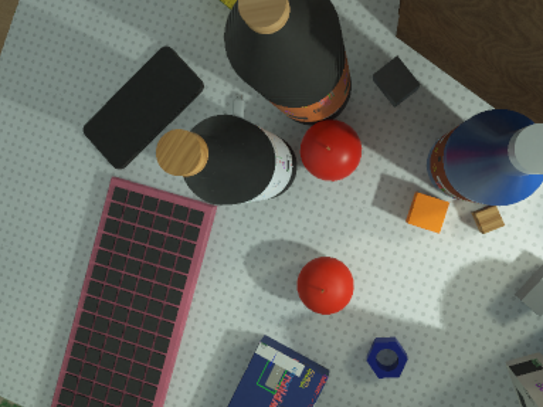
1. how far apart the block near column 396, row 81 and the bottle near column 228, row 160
around 25.5 centimeters
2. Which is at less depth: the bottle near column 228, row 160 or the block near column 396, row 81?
the bottle
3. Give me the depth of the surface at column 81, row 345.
around 69.5 centimeters
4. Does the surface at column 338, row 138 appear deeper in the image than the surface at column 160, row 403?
no
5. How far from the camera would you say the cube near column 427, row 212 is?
around 60.5 centimeters
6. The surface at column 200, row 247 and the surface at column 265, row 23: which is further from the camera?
the surface at column 200, row 247
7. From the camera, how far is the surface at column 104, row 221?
around 68.8 centimeters
